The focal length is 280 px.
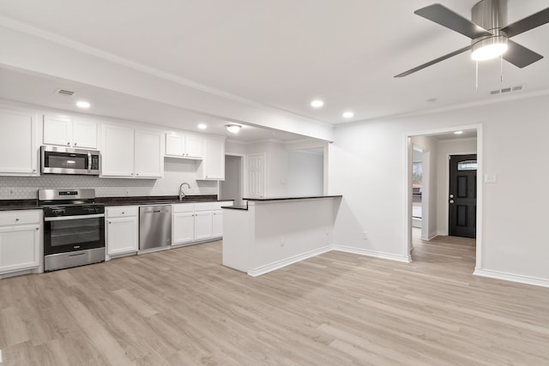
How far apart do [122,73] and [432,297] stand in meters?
4.05

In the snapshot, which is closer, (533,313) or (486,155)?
(533,313)

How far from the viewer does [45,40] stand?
2.30m

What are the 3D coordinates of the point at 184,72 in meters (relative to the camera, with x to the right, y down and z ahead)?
(-0.97, -1.18, 3.01)

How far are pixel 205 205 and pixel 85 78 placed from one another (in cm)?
377

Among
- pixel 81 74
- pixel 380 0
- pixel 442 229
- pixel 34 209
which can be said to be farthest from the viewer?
pixel 442 229

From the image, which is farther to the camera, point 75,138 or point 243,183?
point 243,183

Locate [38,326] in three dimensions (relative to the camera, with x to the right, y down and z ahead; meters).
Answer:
(-2.12, 1.28, 2.53)

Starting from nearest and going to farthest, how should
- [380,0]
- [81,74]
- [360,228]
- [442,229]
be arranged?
[380,0], [81,74], [360,228], [442,229]

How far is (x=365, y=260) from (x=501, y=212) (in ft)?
6.65

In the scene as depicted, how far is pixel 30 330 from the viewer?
2451 millimetres

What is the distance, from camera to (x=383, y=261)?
15.5ft

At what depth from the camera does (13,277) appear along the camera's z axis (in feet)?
12.5

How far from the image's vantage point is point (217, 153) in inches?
261

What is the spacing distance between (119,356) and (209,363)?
687 mm

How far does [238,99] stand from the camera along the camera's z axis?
382cm

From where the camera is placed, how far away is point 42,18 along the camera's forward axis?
208cm

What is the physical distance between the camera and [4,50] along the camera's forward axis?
2.11 metres

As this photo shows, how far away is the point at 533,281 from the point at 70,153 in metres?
6.89

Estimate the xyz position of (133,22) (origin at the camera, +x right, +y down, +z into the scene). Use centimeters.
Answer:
(-106, -120, 212)

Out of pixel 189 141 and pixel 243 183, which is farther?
pixel 243 183

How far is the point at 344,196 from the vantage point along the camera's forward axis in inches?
214

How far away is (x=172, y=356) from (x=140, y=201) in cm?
410
